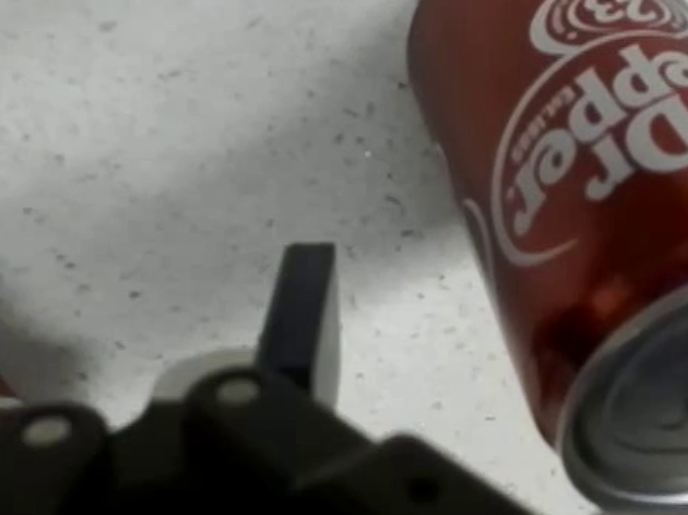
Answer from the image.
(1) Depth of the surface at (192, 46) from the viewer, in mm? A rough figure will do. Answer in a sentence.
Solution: The depth at the surface at (192, 46) is 216mm.
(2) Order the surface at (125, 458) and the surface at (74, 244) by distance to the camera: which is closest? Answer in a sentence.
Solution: Out of the surface at (125, 458) and the surface at (74, 244), closest to the camera is the surface at (125, 458).
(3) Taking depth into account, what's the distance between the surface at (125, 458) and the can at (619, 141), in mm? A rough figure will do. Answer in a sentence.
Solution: Taking depth into account, the surface at (125, 458) and the can at (619, 141) are 83mm apart.
